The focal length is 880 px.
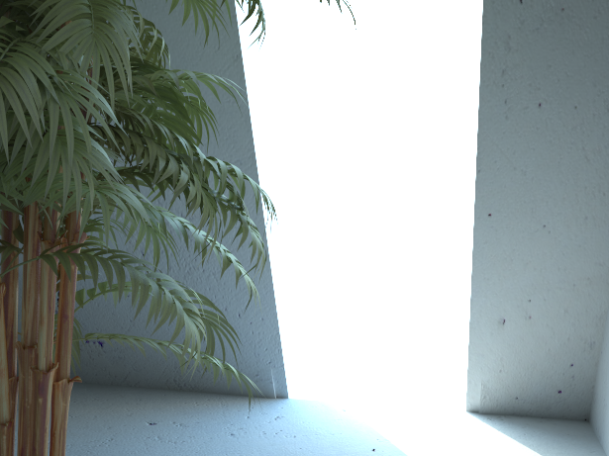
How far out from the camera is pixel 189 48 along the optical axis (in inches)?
97.6

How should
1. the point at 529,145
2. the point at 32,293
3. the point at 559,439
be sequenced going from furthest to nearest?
1. the point at 559,439
2. the point at 529,145
3. the point at 32,293

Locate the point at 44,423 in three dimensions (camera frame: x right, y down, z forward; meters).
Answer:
(-0.43, 0.32, 1.48)

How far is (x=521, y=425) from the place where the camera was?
10.0ft

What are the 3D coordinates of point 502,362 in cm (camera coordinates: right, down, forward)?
(69, 47, 304)

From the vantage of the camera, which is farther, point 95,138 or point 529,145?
point 529,145

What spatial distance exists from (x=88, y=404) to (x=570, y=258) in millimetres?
1746

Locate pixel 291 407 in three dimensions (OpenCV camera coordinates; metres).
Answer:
(-0.05, 0.65, 3.23)

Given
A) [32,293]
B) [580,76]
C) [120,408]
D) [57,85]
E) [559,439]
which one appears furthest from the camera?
[120,408]

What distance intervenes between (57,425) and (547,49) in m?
1.53

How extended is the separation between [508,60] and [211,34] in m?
0.82

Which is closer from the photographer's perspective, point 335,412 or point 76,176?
point 76,176

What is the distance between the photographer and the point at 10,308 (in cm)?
153

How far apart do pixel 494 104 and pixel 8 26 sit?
4.78ft

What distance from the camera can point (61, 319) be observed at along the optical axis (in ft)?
5.00

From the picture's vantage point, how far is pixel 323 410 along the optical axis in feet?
10.5

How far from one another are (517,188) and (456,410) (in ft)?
3.41

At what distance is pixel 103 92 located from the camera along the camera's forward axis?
60.4 inches

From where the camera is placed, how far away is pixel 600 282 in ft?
9.01

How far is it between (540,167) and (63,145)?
172 cm

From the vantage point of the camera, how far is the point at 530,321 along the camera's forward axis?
9.53ft

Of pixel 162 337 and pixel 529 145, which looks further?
pixel 162 337

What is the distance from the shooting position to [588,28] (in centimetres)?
223
